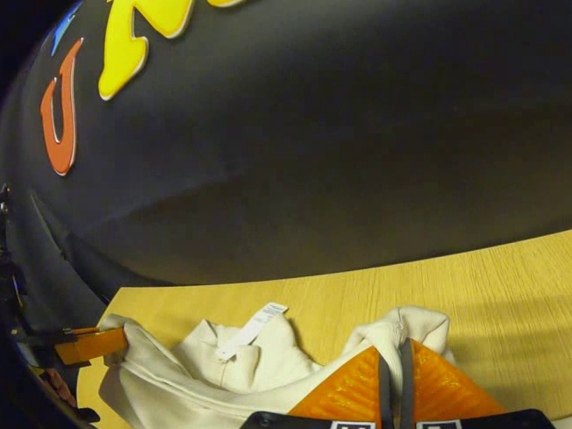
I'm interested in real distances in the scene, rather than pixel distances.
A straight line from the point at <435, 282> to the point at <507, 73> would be 25.7 cm long.
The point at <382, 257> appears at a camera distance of 32.5 cm.
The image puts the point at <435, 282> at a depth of 27.5 cm.
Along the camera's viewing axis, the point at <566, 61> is 11.2 cm out.
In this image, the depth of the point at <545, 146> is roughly 16.9 cm.
